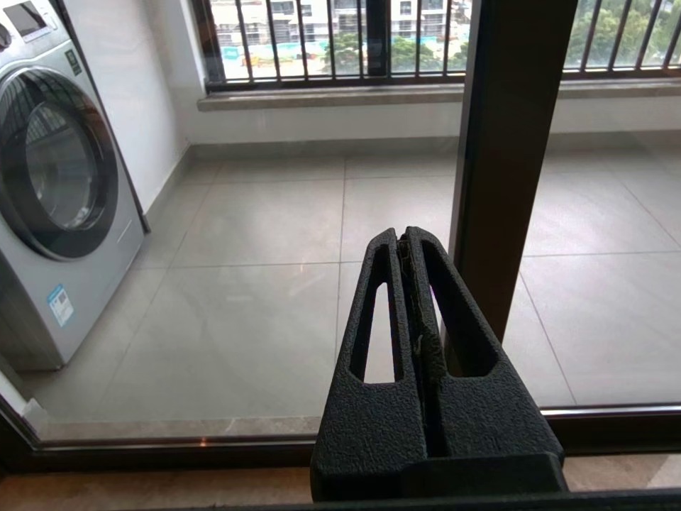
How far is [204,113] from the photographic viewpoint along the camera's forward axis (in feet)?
6.80

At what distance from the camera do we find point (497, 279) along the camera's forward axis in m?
0.67

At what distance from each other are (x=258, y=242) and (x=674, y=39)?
207.4cm

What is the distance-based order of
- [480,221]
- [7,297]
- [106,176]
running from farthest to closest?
1. [106,176]
2. [7,297]
3. [480,221]

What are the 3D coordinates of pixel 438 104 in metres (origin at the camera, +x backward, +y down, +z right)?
(-2.013, -0.671, 0.440)

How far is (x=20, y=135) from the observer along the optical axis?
107.7 cm

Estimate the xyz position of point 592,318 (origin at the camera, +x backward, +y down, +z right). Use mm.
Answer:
(-1306, 188, 751)

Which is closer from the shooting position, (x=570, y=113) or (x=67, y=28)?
(x=67, y=28)

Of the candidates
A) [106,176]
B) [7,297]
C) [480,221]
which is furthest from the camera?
[106,176]

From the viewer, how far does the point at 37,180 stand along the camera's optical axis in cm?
114.1

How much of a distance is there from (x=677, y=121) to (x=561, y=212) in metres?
0.90

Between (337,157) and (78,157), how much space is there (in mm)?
1072

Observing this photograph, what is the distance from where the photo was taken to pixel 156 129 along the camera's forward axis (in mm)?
1848

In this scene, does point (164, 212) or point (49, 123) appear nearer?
point (49, 123)

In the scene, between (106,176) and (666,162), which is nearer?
(106,176)

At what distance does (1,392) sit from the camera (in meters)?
1.03

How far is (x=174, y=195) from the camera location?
75.88 inches

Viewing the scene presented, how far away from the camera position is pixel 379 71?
81.49 inches

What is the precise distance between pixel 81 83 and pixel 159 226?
1.941 ft

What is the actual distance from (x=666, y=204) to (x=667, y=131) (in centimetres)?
58.5

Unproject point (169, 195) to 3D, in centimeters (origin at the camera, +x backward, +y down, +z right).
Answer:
(-192.6, -24.6, -70.3)

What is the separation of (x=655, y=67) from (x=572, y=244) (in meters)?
1.16

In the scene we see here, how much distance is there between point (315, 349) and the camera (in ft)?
4.25
